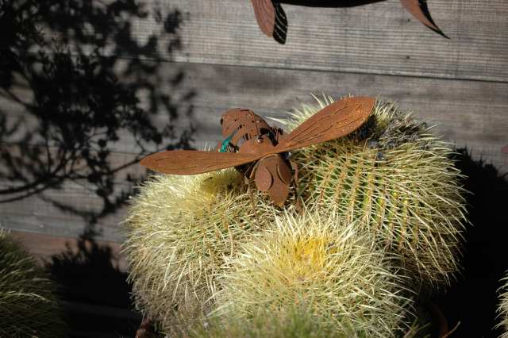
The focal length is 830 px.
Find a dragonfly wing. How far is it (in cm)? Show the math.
Pixel: (194, 161)
Edge pixels: (140, 163), (259, 158)
Span in pixels = √((259 − 140)² + (163 − 158)²) = 119 px
True span ≈ 17.8 cm
Distance from the camera = focal length × true span / span in pixels = 830 × 17.8 / 119 = 124.2 cm
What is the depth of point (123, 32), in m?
1.631
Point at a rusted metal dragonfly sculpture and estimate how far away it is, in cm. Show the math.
Pixel: (264, 146)
Edge pixels: (144, 165), (369, 114)
Span in pixels = √((369 − 144)² + (165 − 114)²) = 231 px
True span ≈ 34.5 cm
Distance from the camera = focal length × true span / span in pixels = 830 × 34.5 / 231 = 124.0 cm
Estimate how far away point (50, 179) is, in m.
1.790
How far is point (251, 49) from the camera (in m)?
1.577
